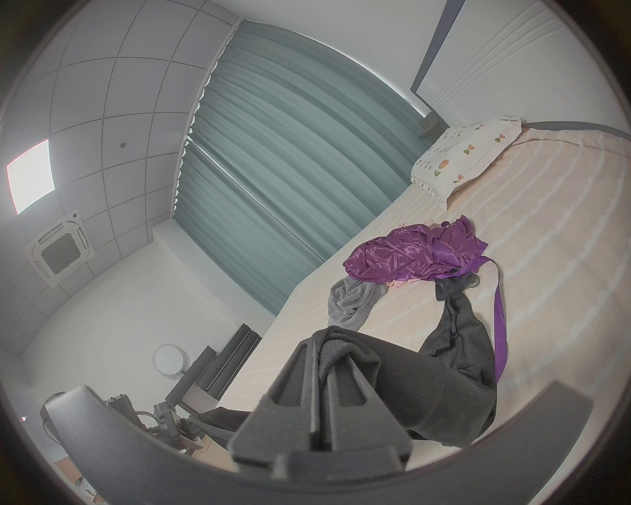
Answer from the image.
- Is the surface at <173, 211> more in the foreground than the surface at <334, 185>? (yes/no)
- no
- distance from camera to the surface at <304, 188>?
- 1.63 meters
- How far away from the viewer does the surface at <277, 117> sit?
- 1.35 meters
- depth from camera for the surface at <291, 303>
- 1.41 meters
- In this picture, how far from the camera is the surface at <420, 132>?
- 1.07 meters
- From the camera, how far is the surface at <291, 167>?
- 1.56 meters
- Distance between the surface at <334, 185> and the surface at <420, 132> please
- 0.88 meters
